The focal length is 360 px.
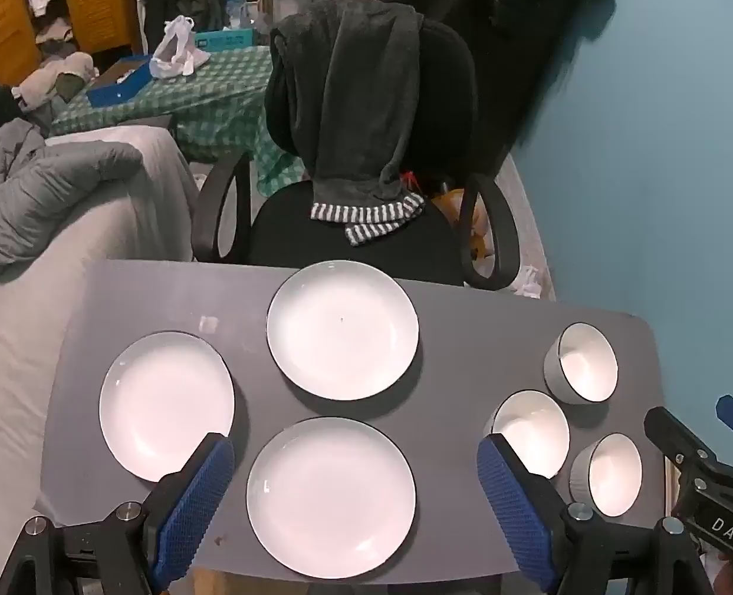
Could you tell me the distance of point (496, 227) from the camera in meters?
0.64

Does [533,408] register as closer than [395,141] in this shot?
Yes

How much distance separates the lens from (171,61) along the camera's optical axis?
1171 mm

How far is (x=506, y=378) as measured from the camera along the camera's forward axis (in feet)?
1.45

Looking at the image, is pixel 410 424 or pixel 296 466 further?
pixel 410 424

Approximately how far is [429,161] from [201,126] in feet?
3.44

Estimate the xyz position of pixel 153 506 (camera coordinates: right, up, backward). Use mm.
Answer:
(-53, -51, -67)

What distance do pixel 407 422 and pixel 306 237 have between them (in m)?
0.49

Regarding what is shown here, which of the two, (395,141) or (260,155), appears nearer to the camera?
(395,141)

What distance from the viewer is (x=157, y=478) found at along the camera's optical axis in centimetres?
30.6

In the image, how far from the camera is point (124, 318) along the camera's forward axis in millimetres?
403

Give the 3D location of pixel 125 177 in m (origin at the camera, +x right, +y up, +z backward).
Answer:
(-0.652, 0.355, -0.798)

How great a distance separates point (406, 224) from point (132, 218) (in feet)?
2.42

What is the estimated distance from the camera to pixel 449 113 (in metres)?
0.68

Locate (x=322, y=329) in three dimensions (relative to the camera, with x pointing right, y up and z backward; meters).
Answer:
(-0.052, -0.037, -0.420)

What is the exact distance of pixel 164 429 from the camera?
34.2 cm

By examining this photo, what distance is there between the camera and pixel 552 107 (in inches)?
32.71

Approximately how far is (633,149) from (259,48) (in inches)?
65.05

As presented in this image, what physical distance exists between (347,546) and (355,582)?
0.158 ft

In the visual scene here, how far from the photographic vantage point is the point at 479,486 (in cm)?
37.1

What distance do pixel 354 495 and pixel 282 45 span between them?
0.74m

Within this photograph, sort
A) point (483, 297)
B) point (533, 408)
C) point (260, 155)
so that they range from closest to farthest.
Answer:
point (533, 408) → point (483, 297) → point (260, 155)

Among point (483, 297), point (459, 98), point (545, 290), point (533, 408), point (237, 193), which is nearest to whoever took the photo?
point (533, 408)
